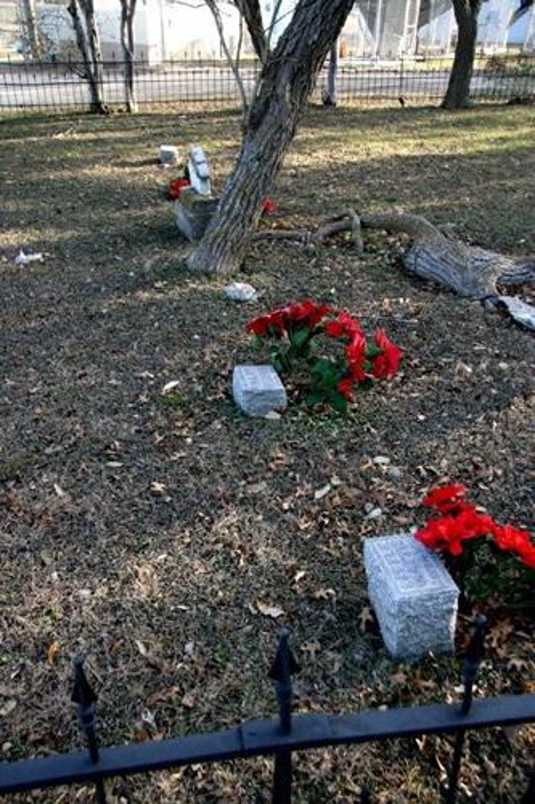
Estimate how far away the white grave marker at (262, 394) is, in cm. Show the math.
Edges: (231, 391), (285, 391)
True size across the line of sight ≈ 28.5 cm
Apparent size = 285 - 231 = 54 px
Focal length ≈ 710 px
Depth = focal length · true size / apparent size = 710 · 28.5 / 54 = 374.7 cm
